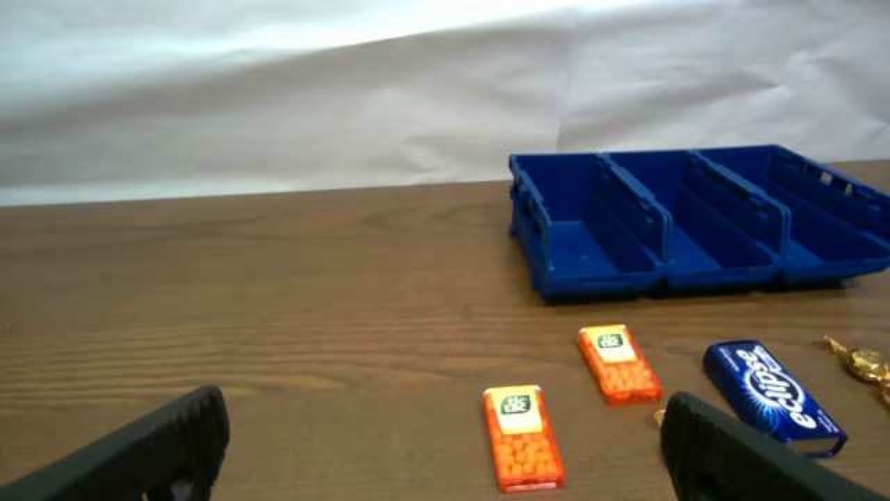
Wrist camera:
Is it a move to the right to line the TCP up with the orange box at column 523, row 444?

yes

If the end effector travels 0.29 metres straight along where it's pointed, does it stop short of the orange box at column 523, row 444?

no

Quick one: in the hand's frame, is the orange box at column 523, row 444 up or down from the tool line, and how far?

down by 0.144 metres

